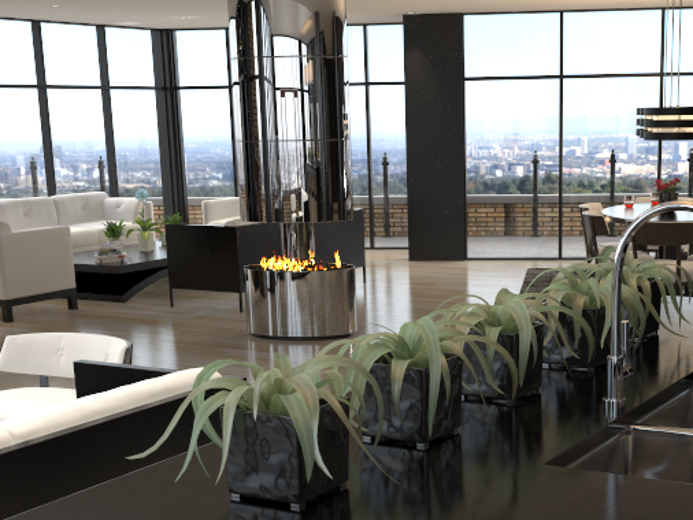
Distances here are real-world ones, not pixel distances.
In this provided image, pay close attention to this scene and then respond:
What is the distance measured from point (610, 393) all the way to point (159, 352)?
6844mm

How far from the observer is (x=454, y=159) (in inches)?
549

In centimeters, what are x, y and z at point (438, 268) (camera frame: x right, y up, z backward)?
(102, -10, -1339)

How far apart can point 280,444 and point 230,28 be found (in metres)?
7.70

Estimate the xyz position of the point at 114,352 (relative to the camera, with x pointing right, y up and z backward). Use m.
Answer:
(-1.07, -0.43, -5.66)

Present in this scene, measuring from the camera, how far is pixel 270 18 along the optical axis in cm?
901

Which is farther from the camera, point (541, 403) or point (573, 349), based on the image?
point (573, 349)

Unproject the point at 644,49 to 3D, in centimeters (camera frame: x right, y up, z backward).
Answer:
(328, 229, -1348)

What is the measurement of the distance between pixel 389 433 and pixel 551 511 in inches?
19.1

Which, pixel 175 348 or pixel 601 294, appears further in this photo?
pixel 175 348

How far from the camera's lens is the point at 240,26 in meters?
9.15

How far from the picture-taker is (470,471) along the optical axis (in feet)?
6.60

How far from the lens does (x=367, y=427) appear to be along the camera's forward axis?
224cm

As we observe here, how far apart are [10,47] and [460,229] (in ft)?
17.3

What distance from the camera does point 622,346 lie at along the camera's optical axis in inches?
96.5

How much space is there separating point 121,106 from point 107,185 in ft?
3.22

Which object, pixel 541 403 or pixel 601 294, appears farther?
pixel 601 294

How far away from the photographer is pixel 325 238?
1175cm

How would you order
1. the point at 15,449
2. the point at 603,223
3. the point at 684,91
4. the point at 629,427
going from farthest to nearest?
the point at 684,91, the point at 603,223, the point at 15,449, the point at 629,427

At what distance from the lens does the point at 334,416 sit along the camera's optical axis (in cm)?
191

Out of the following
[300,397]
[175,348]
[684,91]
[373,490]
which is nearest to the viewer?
[300,397]

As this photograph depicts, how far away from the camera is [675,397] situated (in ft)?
8.66

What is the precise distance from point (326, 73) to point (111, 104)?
6.58m
